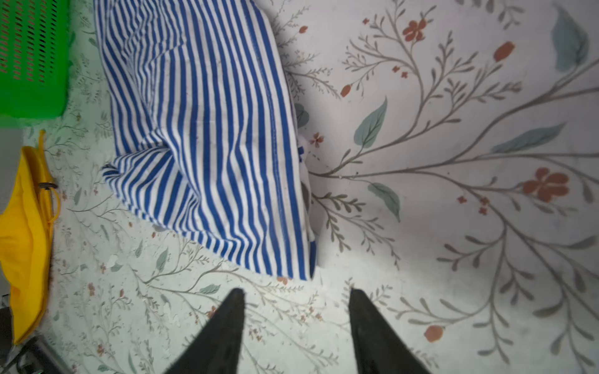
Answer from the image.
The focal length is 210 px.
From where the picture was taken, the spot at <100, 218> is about 297 millimetres away.
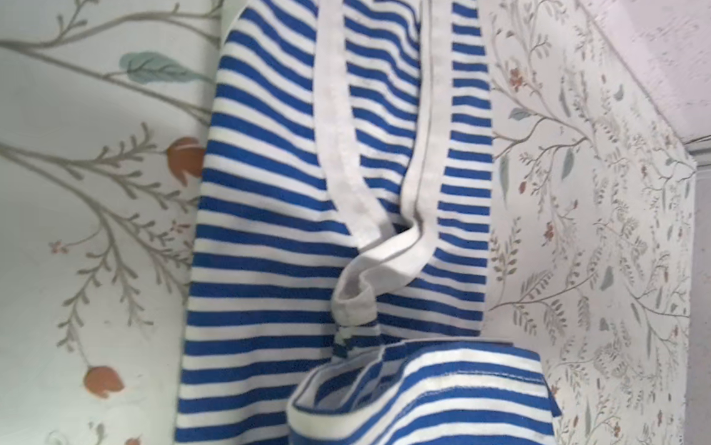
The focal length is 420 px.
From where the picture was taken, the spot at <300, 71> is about 177 millimetres away.
